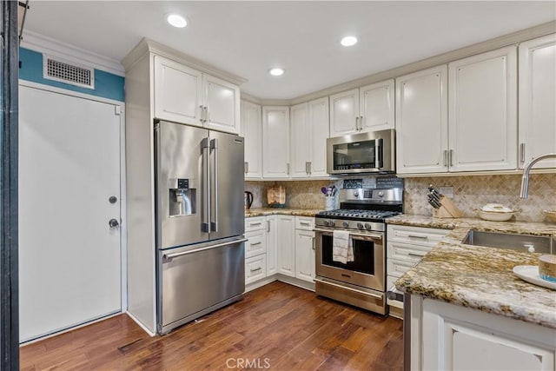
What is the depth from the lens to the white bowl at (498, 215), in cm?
228.5
